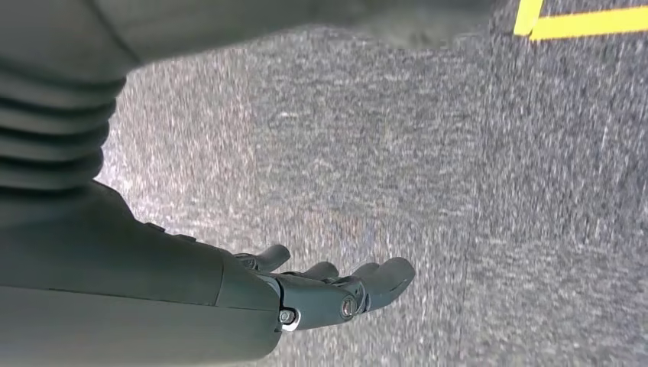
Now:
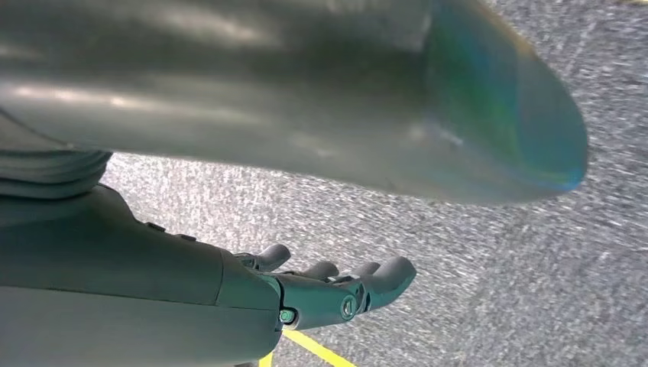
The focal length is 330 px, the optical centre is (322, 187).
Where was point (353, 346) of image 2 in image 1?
out of view
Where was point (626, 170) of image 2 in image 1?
out of view
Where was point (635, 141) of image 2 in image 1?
out of view
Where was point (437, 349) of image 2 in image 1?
out of view
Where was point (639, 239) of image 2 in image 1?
out of view
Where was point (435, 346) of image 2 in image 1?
out of view
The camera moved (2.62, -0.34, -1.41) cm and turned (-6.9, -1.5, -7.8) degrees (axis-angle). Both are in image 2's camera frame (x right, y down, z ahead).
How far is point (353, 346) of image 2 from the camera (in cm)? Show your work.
Same point in image 1: out of view, so can't triangulate
Depth by eye ≈ 48.3 cm
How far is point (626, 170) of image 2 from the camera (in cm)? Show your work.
Same point in image 1: out of view, so can't triangulate
Depth by eye ≈ 29.0 cm
